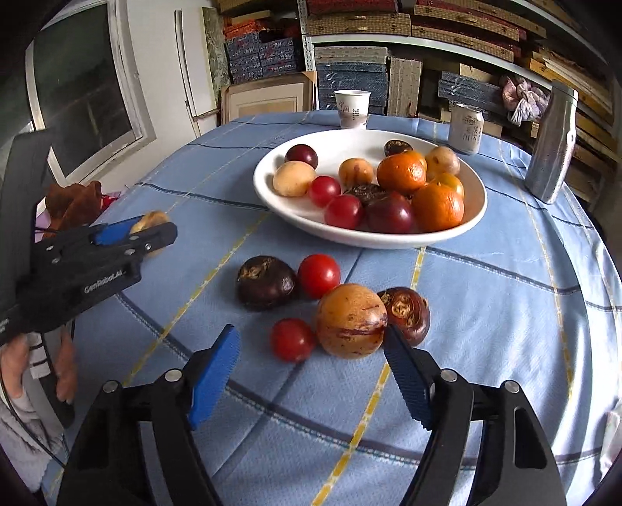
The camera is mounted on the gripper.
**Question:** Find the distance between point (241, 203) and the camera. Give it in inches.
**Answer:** Estimated at 10.5 in.

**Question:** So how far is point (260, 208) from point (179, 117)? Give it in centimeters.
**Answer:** Around 137.2 cm, point to point.

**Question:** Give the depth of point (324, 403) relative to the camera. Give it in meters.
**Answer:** I'd say 0.122 m.

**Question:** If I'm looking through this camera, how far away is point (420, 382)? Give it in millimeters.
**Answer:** That's 69 mm.

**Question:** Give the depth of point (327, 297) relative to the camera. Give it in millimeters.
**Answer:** Maybe 128 mm.

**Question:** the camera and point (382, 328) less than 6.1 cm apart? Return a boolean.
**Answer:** false

